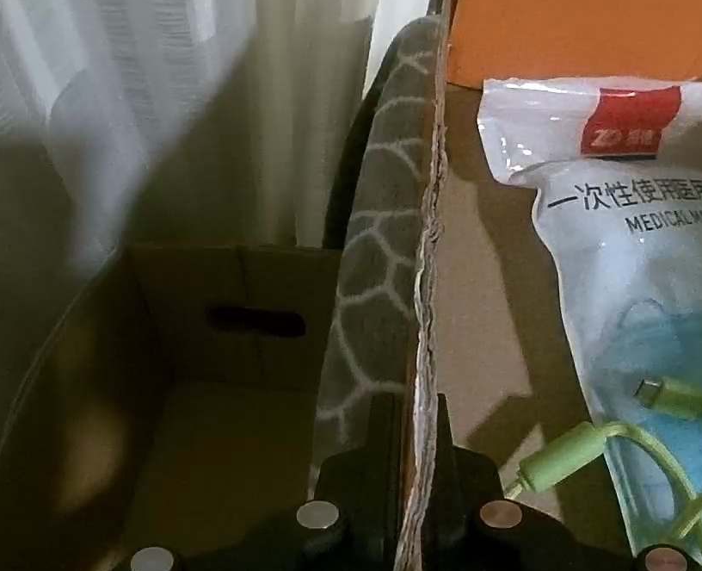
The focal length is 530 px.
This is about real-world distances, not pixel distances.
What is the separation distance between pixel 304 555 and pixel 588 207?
0.528 feet

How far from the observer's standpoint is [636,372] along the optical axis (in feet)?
0.541

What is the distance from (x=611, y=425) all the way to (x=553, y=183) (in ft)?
0.303

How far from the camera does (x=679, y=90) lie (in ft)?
0.675

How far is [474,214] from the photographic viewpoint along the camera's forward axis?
0.678ft

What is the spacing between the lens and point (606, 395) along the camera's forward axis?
16.1 cm

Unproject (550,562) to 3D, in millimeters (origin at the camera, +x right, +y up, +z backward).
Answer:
(28, -41, -67)

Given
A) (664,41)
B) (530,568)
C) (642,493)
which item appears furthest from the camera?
(664,41)

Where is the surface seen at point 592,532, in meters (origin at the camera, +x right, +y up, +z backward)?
(0.081, -0.085, -0.154)

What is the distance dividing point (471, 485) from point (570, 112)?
18.3 cm

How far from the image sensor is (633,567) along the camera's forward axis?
2.51 inches

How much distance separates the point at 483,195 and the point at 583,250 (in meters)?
0.050

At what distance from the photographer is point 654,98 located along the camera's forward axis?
20.7cm

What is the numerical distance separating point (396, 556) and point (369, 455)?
24mm

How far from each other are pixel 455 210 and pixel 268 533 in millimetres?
157

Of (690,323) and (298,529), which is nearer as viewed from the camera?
(298,529)

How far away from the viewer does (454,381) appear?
175 millimetres

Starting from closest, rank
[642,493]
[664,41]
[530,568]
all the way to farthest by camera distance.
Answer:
[530,568]
[642,493]
[664,41]

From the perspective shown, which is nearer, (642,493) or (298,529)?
(298,529)

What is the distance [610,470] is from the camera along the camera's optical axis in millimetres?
158

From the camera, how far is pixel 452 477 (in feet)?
0.290

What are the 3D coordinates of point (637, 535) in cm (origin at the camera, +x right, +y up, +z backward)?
(9.5, -8.5, -14.6)

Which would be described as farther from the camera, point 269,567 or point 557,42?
point 557,42
